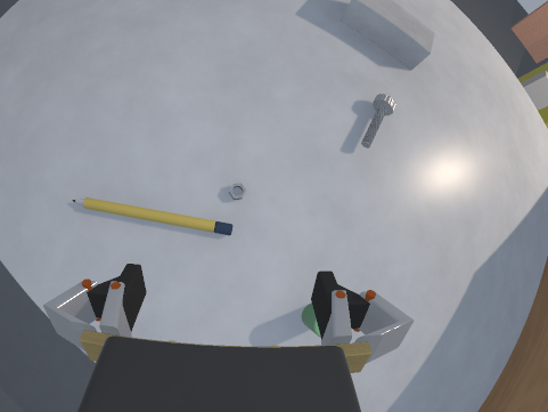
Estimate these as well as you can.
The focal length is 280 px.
- The pen @ (x=156, y=216) — depth? Roughly is fine. Tell me briefly.
- Its depth is about 8 inches.
- Which would the camera see as farther away: the point at (x=434, y=372) or the point at (x=93, y=269)? Tell me briefly.
- Looks like the point at (x=434, y=372).
- What's the distance between the nut @ (x=243, y=190) and the bolt @ (x=382, y=107)? Roughly is fine. Tell me briefly.
- The distance is about 7 inches.
- Along the viewing direction, how far away is the bolt @ (x=382, y=107)? Roughly is fine. Tell me briefly.
- 11 inches.
- Compared with the point at (x=123, y=105), is the point at (x=86, y=381) closer to the camera? (Y/N)
- N
